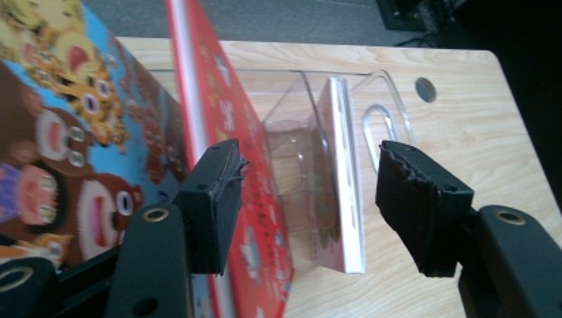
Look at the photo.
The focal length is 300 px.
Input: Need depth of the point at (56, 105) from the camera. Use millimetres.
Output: Approx. 103 mm
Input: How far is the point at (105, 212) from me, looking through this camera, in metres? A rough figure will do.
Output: Approx. 0.12 m
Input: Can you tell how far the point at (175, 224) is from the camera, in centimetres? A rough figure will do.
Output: Approx. 7 cm
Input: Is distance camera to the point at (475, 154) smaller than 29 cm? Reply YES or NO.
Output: NO
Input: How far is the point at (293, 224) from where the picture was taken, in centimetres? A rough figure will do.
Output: Approx. 36 cm
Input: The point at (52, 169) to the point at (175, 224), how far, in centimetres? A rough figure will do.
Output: Approx. 6 cm
